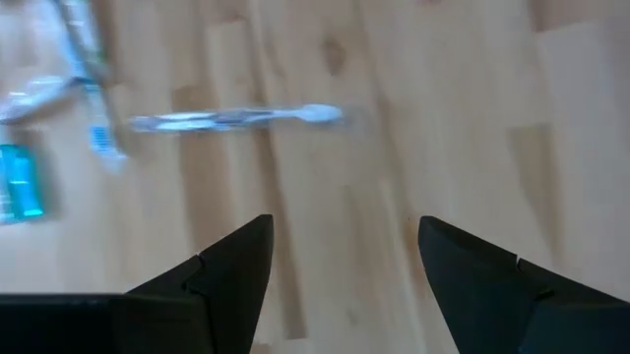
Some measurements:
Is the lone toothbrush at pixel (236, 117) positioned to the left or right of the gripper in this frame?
Left
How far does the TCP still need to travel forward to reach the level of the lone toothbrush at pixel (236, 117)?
0.180 meters
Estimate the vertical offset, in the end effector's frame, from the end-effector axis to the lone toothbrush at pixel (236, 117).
Up by 0.012 meters
